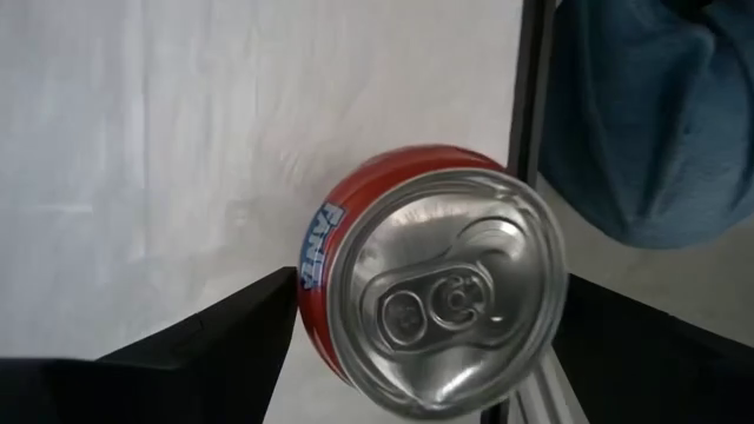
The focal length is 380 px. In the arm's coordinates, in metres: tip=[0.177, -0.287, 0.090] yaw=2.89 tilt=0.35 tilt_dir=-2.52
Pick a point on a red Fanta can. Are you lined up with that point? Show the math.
Red Fanta can: pixel (430, 293)
Spot straight below the gripper: (415, 282)
Offset right in the picture: about -0.005 m (measured parallel to the ground, though from here the point appears right of the landing spot)
Offset up in the picture: about 0.005 m (measured parallel to the ground, though from here the point appears below the landing spot)
Picture right, in the arm's axes = (cos(yaw), sin(yaw)) = (cos(2.89), sin(2.89)) = (-0.969, 0.249)
Picture up, in the arm's axes = (-sin(yaw), cos(yaw)) = (-0.249, -0.969)
Move = offset right * picture right + offset up * picture up = -0.005 * (-0.969, 0.249) + 0.005 * (-0.249, -0.969) = (0.004, -0.006) m
Goal = tip + move = (0.177, -0.287) + (0.004, -0.006) = (0.181, -0.293) m
Length of the move = sqrt(0.004^2 + (-0.006)^2) = 0.007 m
Lined up (within 0.02 m)? 0.007 < 0.02, so yes
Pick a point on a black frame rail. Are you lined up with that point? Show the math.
Black frame rail: pixel (533, 95)
Spot straight below the gripper: (415, 282)
Offset right in the picture: about 0.095 m
Offset up in the picture: about 0.077 m
Picture right, in the arm's axes = (cos(yaw), sin(yaw)) = (cos(2.89), sin(2.89)) = (-0.969, 0.249)
Picture up, in the arm's axes = (-sin(yaw), cos(yaw)) = (-0.249, -0.969)
Move = offset right * picture right + offset up * picture up = 0.095 * (-0.969, 0.249) + 0.077 * (-0.249, -0.969) = (-0.111, -0.051) m
Goal = tip + move = (0.177, -0.287) + (-0.111, -0.051) = (0.066, -0.338) m
Length of the move = sqrt((-0.111)^2 + (-0.051)^2) = 0.122 m
Lined up (within 0.02 m)? 0.122 >= 0.02, so no
